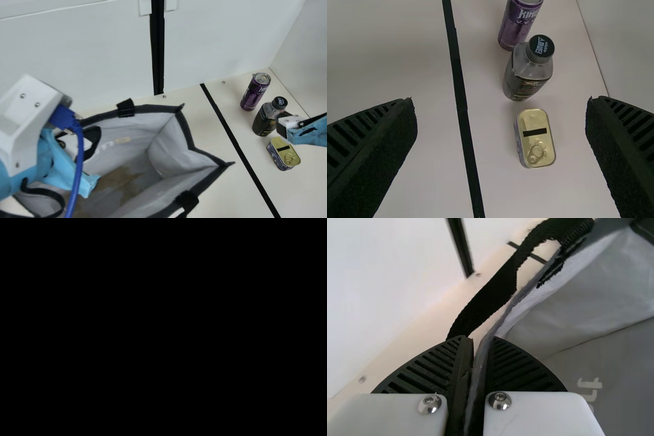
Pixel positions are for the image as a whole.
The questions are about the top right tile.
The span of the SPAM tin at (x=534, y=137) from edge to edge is sixty-two millimetres.
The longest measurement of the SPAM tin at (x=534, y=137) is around ninety-nine millimetres.
